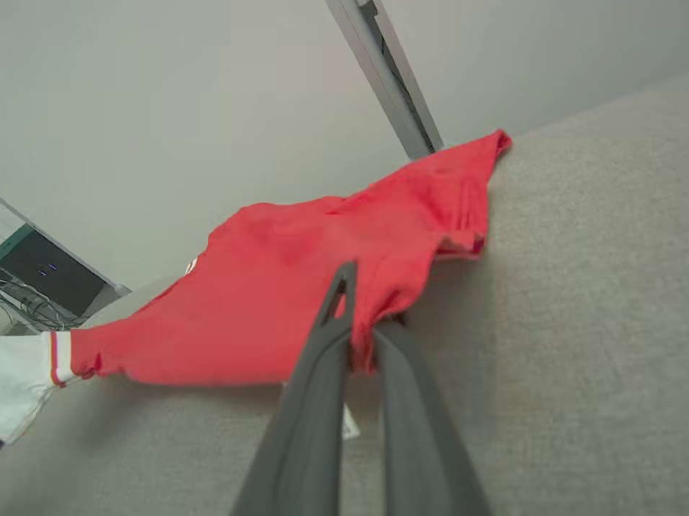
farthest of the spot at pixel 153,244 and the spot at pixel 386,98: spot at pixel 153,244
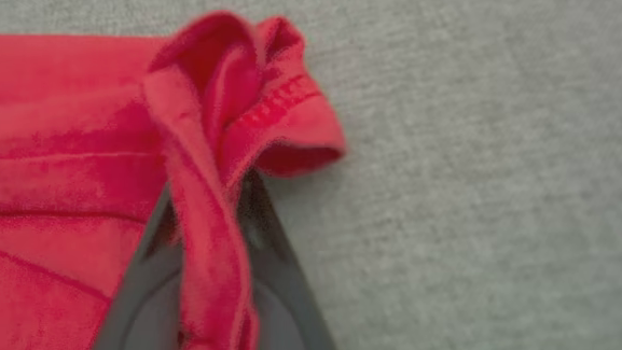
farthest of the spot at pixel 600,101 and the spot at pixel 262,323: spot at pixel 600,101
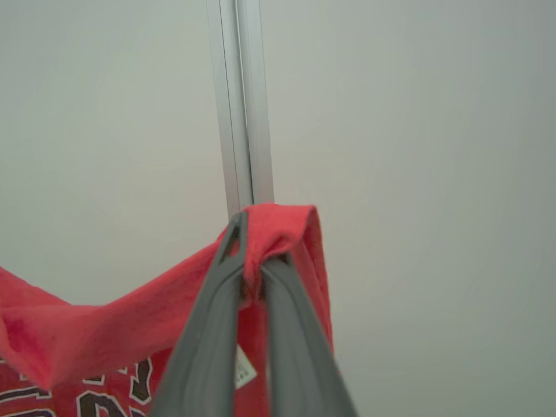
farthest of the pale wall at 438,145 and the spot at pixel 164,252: spot at pixel 164,252
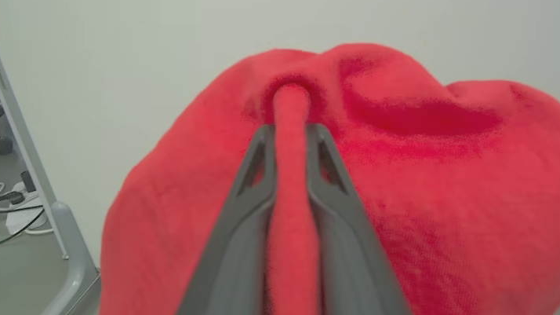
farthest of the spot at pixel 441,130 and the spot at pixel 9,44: spot at pixel 9,44
